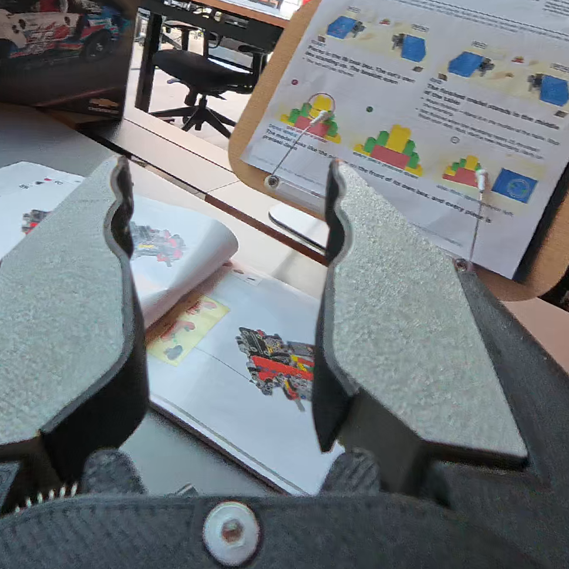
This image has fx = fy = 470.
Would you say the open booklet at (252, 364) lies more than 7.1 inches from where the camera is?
yep
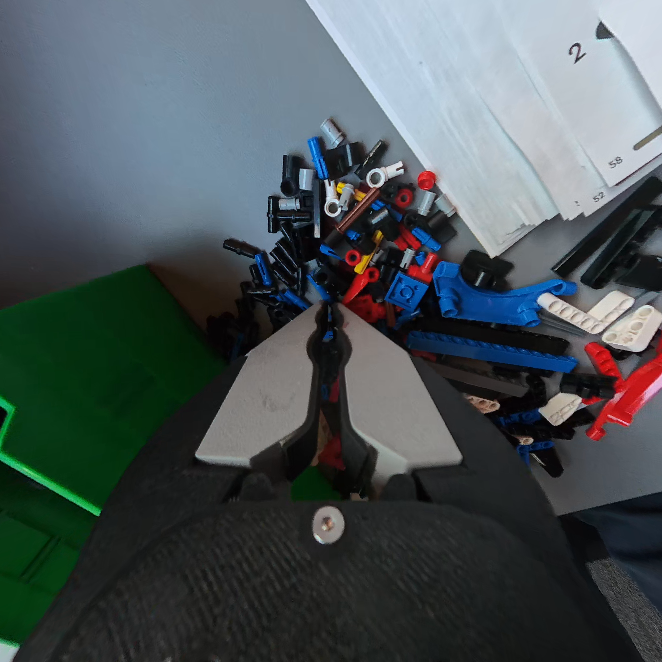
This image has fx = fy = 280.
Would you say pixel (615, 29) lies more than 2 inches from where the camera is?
yep
